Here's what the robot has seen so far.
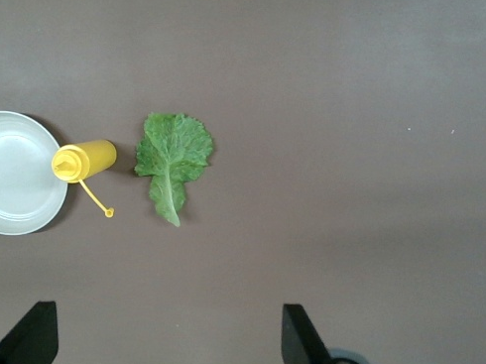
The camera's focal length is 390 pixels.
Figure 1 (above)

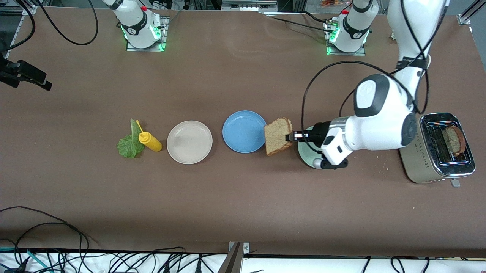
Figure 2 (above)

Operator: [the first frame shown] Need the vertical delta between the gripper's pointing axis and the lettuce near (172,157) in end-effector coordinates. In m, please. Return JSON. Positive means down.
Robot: {"down_m": -0.035}
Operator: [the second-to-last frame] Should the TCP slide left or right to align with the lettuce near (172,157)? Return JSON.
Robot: {"value": "left"}
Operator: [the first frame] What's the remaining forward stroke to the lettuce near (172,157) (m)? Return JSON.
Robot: {"value_m": 0.426}
